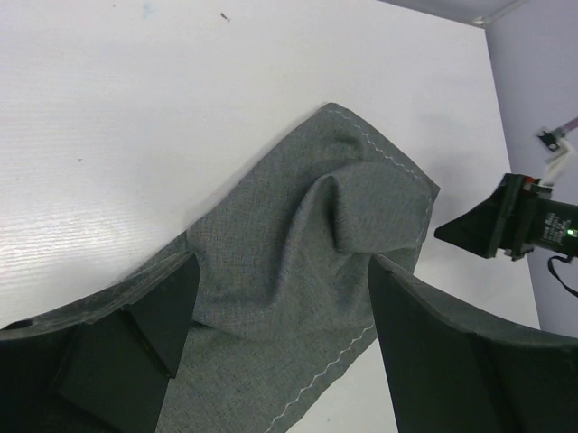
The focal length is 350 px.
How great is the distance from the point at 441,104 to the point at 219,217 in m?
0.46

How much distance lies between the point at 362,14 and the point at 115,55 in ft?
1.17

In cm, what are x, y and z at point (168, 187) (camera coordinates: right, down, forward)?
(-12.1, -3.2, 34.4)

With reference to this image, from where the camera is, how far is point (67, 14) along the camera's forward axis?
31.3 centimetres

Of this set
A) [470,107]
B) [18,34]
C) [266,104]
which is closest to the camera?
[18,34]

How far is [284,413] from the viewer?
0.38 metres

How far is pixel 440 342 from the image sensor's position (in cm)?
7.4

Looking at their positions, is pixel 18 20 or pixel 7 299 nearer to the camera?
pixel 7 299

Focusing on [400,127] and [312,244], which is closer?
[312,244]

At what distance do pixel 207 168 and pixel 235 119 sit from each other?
0.218 feet

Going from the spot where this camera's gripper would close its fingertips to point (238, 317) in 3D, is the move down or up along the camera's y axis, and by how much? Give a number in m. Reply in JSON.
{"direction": "down", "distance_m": 0.072}

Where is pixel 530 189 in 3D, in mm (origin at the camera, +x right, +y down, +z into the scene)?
(261, -33, 384)

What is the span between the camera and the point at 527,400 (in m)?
0.05

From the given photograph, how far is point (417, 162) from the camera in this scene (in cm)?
54.6

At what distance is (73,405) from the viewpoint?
69mm

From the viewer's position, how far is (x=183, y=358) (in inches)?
13.17

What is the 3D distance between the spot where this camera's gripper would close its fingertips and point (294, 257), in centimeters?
20.6

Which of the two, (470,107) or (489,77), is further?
(489,77)

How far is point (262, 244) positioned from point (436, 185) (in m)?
0.33

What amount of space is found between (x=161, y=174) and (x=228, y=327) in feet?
0.52

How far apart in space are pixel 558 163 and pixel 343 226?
0.24m

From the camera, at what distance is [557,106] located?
2.172 feet

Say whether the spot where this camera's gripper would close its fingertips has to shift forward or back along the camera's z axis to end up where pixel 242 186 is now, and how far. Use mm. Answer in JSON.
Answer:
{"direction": "forward", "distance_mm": 205}

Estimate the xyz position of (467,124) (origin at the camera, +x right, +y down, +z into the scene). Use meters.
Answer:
(0.314, -0.173, 0.631)

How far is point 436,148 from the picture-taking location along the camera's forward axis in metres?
0.57

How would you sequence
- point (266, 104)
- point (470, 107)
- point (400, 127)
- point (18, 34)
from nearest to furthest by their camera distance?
point (18, 34), point (266, 104), point (400, 127), point (470, 107)

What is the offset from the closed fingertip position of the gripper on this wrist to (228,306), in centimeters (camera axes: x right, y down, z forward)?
(-5.4, 6.2, 17.1)
